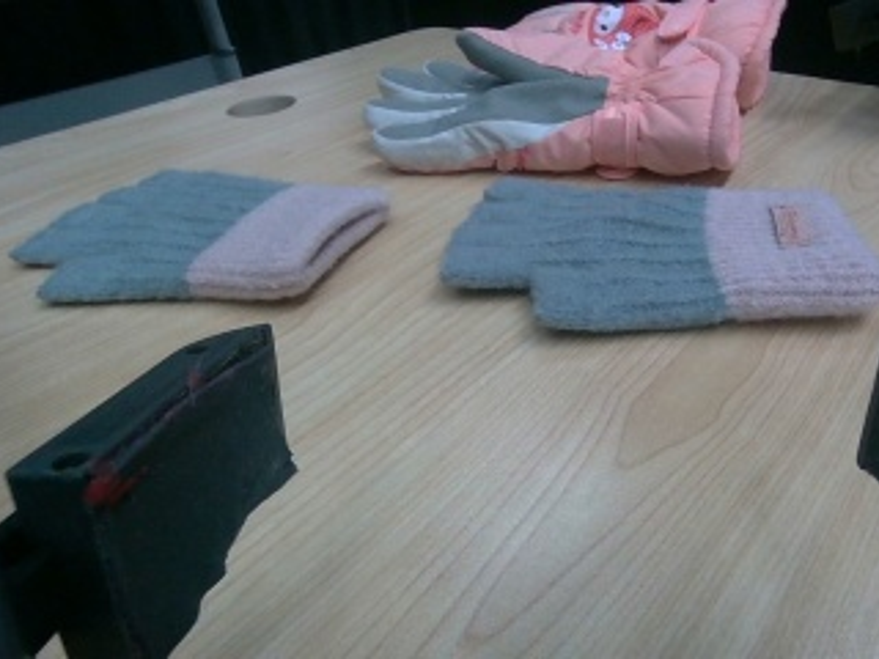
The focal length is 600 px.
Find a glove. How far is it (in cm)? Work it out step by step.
Location: (199, 234)
Edge pixels: (31, 238), (371, 232)
Apparent size = sqrt((371 - 31)^2 + (238 - 232)^2) = 340 px
True size ≈ 15.9 cm
Depth = focal length * true size / apparent size = 600 * 15.9 / 340 = 28.1 cm
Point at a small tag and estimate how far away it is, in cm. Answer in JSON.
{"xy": [792, 226], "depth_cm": 22.4}
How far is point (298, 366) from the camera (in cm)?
20.1
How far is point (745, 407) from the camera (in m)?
0.176
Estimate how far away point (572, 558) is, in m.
0.140
